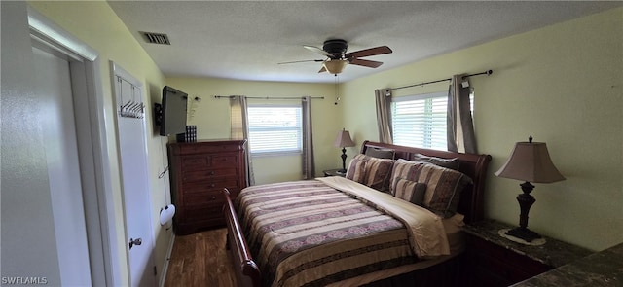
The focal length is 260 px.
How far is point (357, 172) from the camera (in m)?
3.500
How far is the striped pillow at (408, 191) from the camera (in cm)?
262.7
